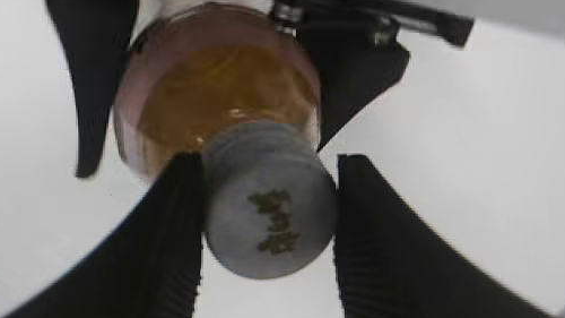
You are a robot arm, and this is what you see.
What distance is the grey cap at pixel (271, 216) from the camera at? Approximately 4.3 inches
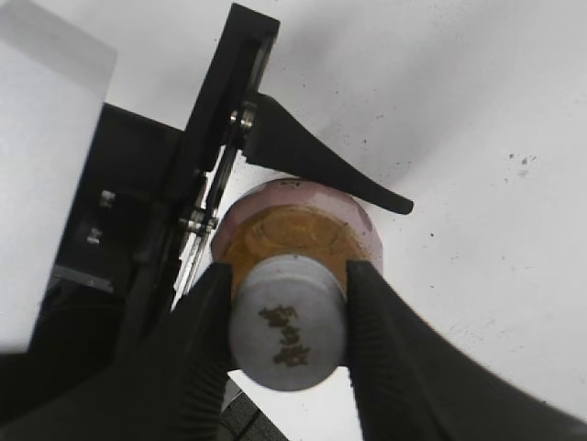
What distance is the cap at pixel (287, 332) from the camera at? Approximately 4.2 inches
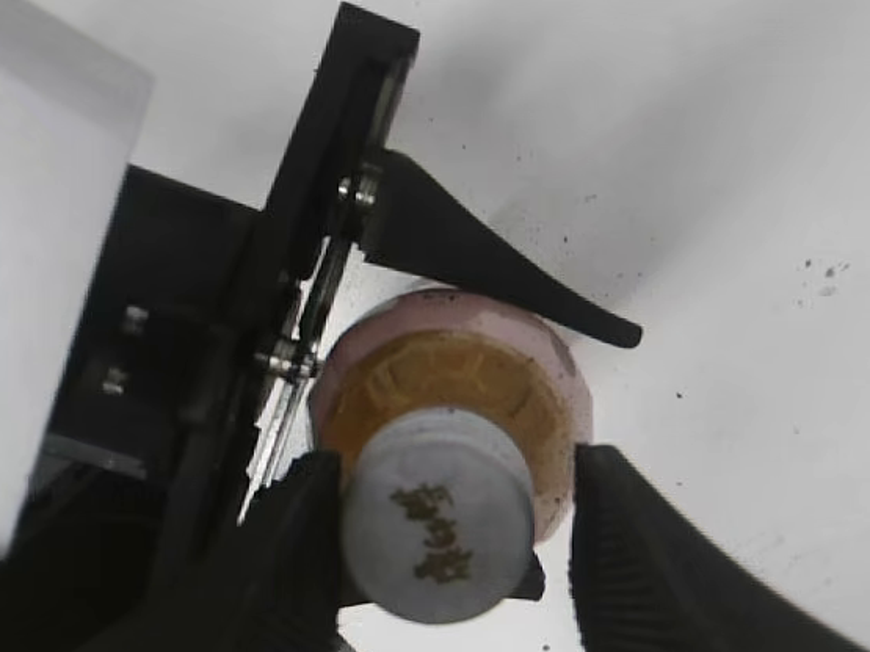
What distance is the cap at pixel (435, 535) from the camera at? Approximately 4.4 inches
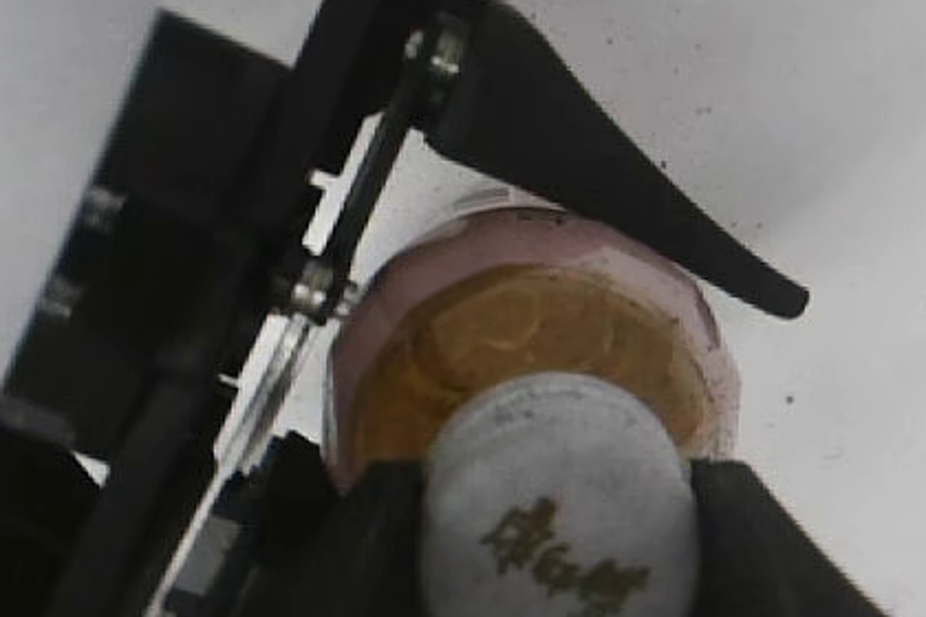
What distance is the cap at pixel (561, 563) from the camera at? Approximately 4.2 inches
